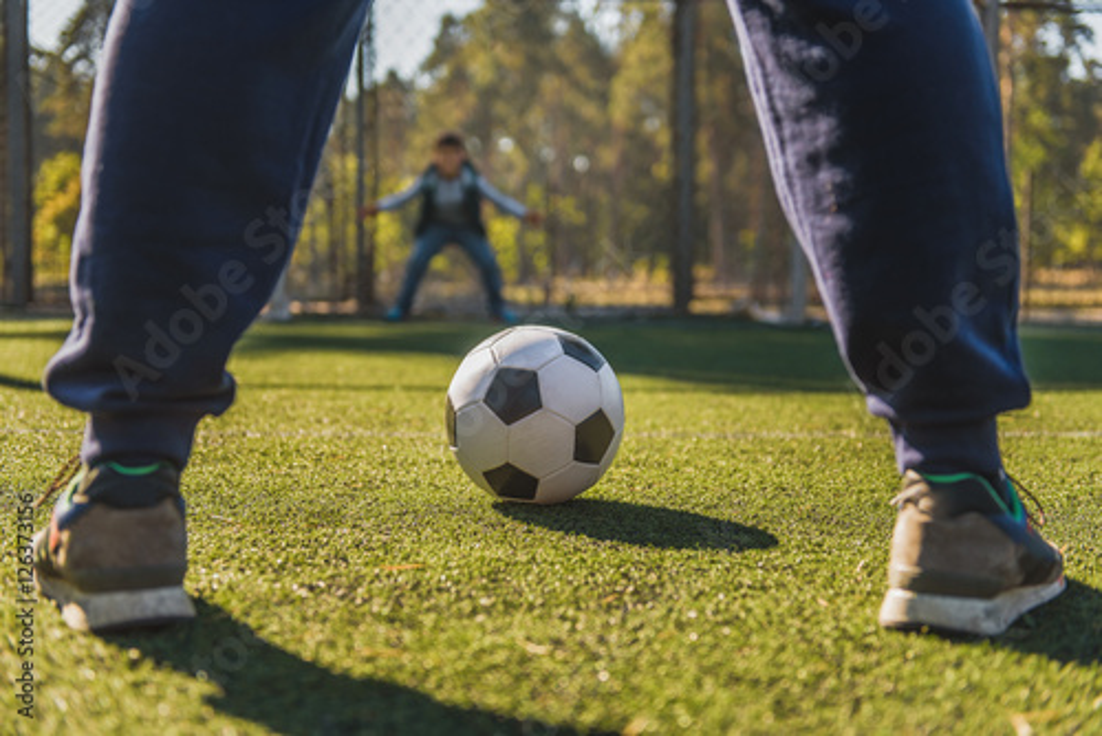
[request] What depth would a depth sensor at the camera report for the sneaker at pixel (966, 558)?
Options: 4.6 feet | 2.6 feet
[reply] 4.6 feet
[request] Give the depth of the ankle cuff of sweatpants at pixel (139, 437) relative to the camera.
Options: 4.6 feet | 2.2 feet
[reply] 4.6 feet
[request] How far off is the soccer ball at pixel (534, 415) from whoever took this picture?
Options: 0.7 feet | 1.5 feet | 3.1 feet | 6.4 feet
[reply] 6.4 feet
[request] How far are the sneaker at pixel (966, 558) and the ankle cuff of sweatpants at pixel (139, 437) from each other?
Options: 2.4 feet | 3.8 feet | 1.5 feet | 6.1 feet
[reply] 2.4 feet
[request] Now find how far pixel (757, 14) is from the soccer ball at pixel (534, 415).
Options: 2.2 feet | 1.0 feet | 4.6 feet | 9.5 feet
[reply] 2.2 feet
